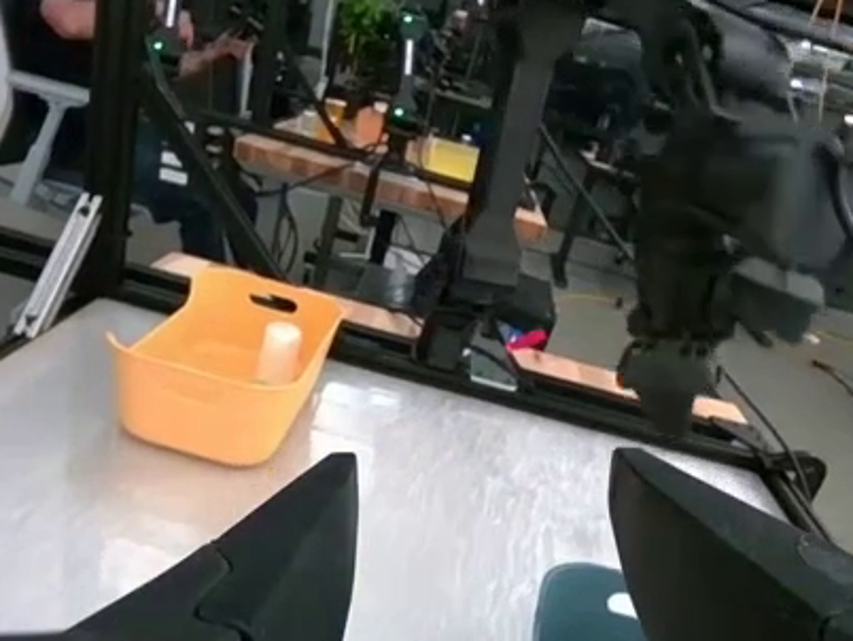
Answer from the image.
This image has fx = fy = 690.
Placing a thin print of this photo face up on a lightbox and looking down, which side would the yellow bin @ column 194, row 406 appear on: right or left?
Left.
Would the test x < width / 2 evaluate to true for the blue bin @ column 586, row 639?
No.
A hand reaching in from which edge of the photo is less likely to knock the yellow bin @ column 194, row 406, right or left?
Right.
